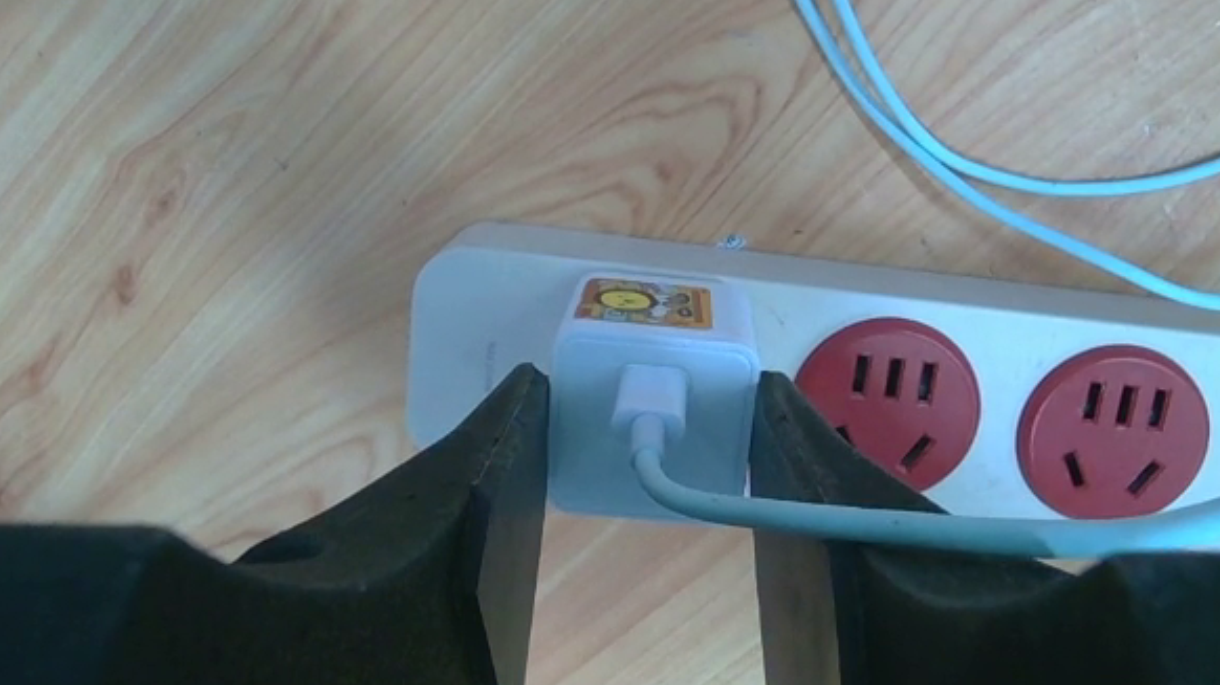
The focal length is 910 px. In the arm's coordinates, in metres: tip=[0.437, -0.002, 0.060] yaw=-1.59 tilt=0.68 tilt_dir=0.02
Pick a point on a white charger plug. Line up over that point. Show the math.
White charger plug: pixel (652, 355)
Going straight down, the gripper lands at: (655, 381)
Offset right in the picture ≈ 0.000 m
Offset up in the picture ≈ 0.008 m
Picture right, in the arm's axes = (cos(yaw), sin(yaw)) = (cos(-1.59), sin(-1.59)) = (-0.019, -1.000)
Picture up, in the arm's axes = (-sin(yaw), cos(yaw)) = (1.000, -0.019)
Move = offset right · picture right + offset up · picture up = 0.000 · (-0.019, -1.000) + 0.008 · (1.000, -0.019) = (0.008, 0.000) m
New position = tip + move = (0.437, -0.002) + (0.008, 0.000) = (0.445, -0.002) m
Distance to move = √(0.008² + 0.000²) = 0.008 m
Already lined up (within 0.02 m)? 0.008 < 0.02, so yes
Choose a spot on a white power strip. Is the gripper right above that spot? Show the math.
White power strip: pixel (497, 281)
Going straight down, the gripper lands at: (655, 381)
Offset right in the picture ≈ -0.031 m
Offset up in the picture ≈ 0.011 m
Picture right, in the arm's axes = (cos(yaw), sin(yaw)) = (cos(-1.59), sin(-1.59)) = (-0.019, -1.000)
Picture up, in the arm's axes = (-sin(yaw), cos(yaw)) = (1.000, -0.019)
Move = offset right · picture right + offset up · picture up = -0.031 · (-0.019, -1.000) + 0.011 · (1.000, -0.019) = (0.012, 0.031) m
New position = tip + move = (0.437, -0.002) + (0.012, 0.031) = (0.449, 0.029) m
Distance to move = √(0.012² + 0.031²) = 0.033 m
Lined up (within 0.02 m)? 0.033 ≥ 0.02, so no
